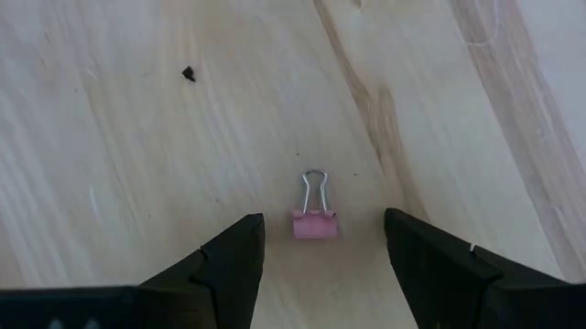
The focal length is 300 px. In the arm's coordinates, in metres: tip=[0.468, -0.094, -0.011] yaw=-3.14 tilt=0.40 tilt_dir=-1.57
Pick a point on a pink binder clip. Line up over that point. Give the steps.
Pink binder clip: at (315, 222)
Going straight down, the gripper lands at: (322, 219)
Offset right in the picture ≈ -0.003 m
Offset up in the picture ≈ 0.000 m
Picture right, in the arm's axes = (cos(yaw), sin(yaw)) = (cos(-3.14), sin(-3.14)) = (-1.000, -0.002)
Picture up, in the arm's axes = (-sin(yaw), cos(yaw)) = (0.002, -1.000)
Move = offset right · picture right + offset up · picture up = -0.003 · (-1.000, -0.002) + 0.000 · (0.002, -1.000) = (0.003, 0.000) m
Goal = tip + move = (0.468, -0.094) + (0.003, 0.000) = (0.471, -0.094) m
Distance to move = √(0.003² + 0.000²) = 0.003 m
Lined up to begin with (within 0.02 m)? 0.003 < 0.02, so yes
